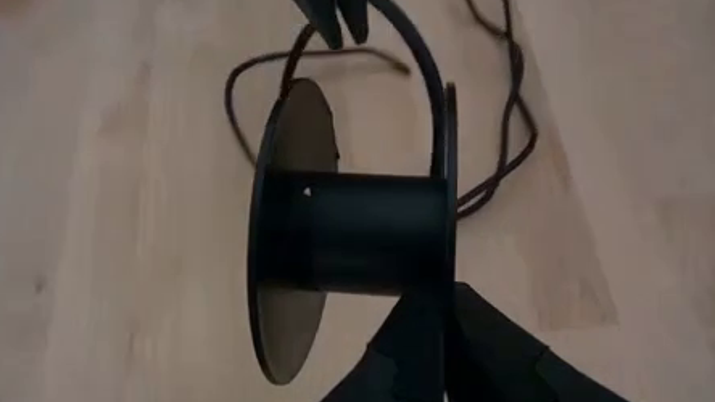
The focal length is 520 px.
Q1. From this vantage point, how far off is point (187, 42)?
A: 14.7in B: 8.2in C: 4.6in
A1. A

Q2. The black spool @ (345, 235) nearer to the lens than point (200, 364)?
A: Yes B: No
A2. A

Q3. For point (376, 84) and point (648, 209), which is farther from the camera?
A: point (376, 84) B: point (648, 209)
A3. A

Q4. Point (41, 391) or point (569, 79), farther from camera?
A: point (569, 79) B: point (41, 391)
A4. A

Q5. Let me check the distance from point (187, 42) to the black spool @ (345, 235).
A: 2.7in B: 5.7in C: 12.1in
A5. C

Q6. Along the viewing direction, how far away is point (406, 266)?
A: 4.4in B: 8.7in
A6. A

